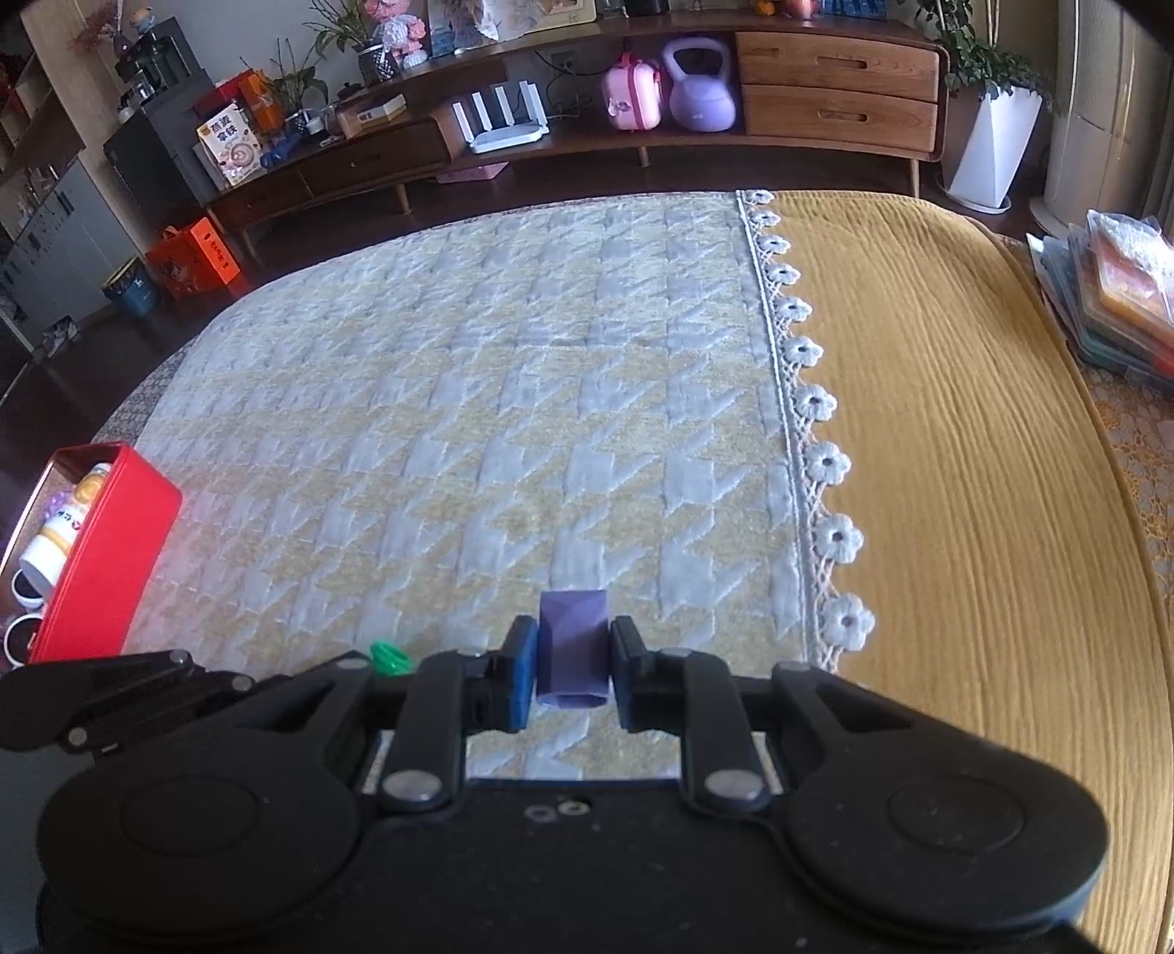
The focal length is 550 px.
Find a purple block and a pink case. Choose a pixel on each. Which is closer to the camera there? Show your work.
Purple block: at (572, 617), depth ≈ 14.4 cm
Pink case: at (633, 81), depth ≈ 106.4 cm
Comparison: 14.4 < 106.4
Answer: purple block
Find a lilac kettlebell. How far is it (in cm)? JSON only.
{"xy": [703, 104], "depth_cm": 105.5}
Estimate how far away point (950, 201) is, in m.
1.050
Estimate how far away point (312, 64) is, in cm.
134.1
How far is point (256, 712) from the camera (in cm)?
7.0
